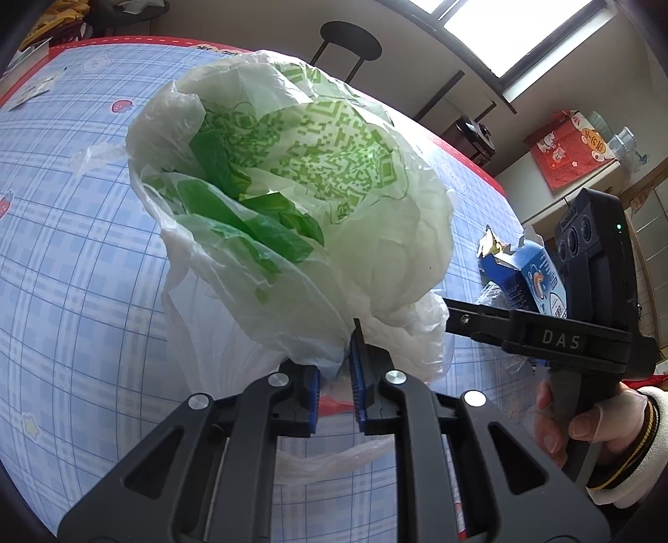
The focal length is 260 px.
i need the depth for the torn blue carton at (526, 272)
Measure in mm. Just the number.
225
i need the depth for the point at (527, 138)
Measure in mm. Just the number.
1260
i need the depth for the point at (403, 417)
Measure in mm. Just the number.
60
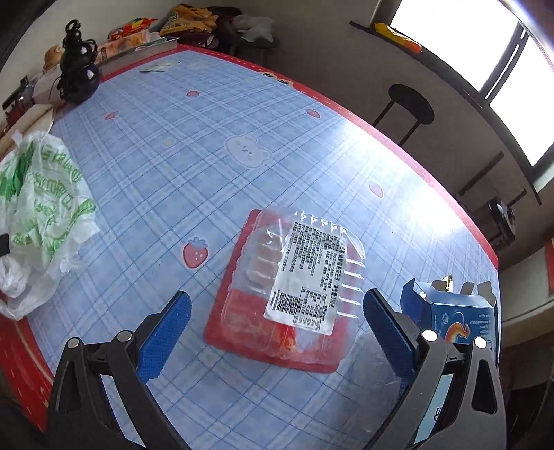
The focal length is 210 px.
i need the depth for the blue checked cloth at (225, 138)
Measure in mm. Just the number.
271
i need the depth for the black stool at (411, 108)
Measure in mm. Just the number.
688
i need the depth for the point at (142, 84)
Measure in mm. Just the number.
319
